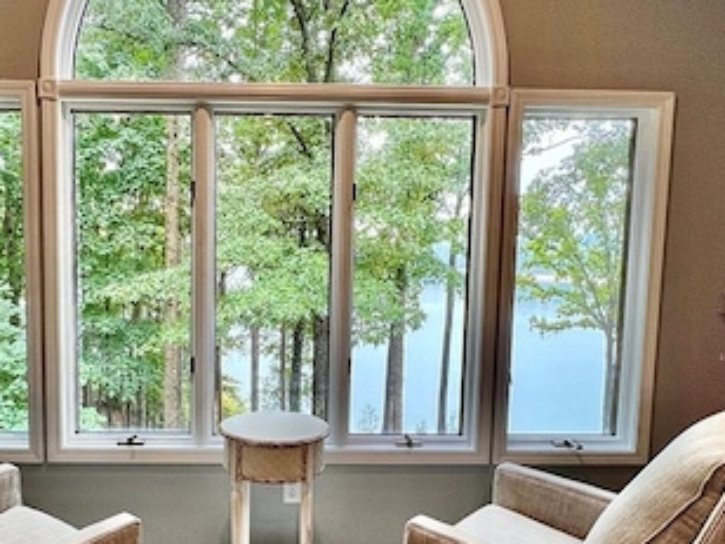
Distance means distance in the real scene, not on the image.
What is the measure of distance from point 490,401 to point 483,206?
0.79 m

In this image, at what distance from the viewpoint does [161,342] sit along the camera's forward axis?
255 centimetres

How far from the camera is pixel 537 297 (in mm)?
2734

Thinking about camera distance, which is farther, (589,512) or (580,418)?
(580,418)

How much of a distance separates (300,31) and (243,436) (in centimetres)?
163

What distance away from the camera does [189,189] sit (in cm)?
253

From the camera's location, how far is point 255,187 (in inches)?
102

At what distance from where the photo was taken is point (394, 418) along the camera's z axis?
2711mm

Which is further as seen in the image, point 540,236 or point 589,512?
point 540,236

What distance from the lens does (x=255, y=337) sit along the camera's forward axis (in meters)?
2.62

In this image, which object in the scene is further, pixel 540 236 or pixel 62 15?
pixel 540 236

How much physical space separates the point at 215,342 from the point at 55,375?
65 cm

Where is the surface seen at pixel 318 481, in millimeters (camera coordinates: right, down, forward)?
(-194, 875, 2570)

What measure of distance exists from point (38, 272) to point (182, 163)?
2.34ft

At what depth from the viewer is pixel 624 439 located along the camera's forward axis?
2794mm

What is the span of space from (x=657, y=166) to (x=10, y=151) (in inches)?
101

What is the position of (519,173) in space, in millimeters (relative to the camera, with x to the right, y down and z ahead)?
(592, -378, 2643)

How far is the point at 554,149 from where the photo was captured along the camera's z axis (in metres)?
2.76

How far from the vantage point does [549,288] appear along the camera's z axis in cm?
275

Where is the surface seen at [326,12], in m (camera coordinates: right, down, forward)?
(-0.17, -1.04, 2.64)

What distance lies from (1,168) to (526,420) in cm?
241
